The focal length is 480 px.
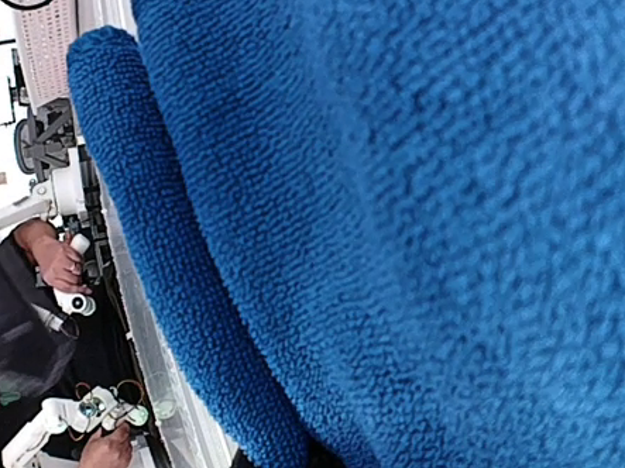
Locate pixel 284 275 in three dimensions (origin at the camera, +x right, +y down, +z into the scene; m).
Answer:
(-0.005, 0.007, 0.078)

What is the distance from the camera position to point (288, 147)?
0.234 feet

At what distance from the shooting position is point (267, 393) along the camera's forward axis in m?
0.083

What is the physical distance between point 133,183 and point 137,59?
0.075 feet

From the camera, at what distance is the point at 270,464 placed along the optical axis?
7.9 cm

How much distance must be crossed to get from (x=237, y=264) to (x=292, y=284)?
11 millimetres

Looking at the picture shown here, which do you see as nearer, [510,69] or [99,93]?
[510,69]

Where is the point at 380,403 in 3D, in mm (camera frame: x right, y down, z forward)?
(10, 26, 70)

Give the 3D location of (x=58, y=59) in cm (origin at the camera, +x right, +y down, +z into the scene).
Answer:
(-44.7, -30.2, 72.5)

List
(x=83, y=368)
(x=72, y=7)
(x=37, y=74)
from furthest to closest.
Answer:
(x=83, y=368) → (x=37, y=74) → (x=72, y=7)

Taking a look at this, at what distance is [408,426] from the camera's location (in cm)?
6.8

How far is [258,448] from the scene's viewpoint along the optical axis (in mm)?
79

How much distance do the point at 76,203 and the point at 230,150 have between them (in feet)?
3.332

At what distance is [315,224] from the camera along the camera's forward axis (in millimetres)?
72

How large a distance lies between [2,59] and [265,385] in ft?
13.745

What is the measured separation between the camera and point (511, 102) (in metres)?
0.044

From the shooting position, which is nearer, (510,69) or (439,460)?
(510,69)

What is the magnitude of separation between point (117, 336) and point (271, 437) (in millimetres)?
990

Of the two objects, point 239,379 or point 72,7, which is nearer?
point 239,379

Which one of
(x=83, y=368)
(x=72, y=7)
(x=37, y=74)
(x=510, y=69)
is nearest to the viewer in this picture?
(x=510, y=69)

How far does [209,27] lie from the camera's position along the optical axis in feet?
0.234

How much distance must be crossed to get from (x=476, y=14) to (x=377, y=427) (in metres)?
0.060

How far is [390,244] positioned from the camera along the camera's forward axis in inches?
2.41
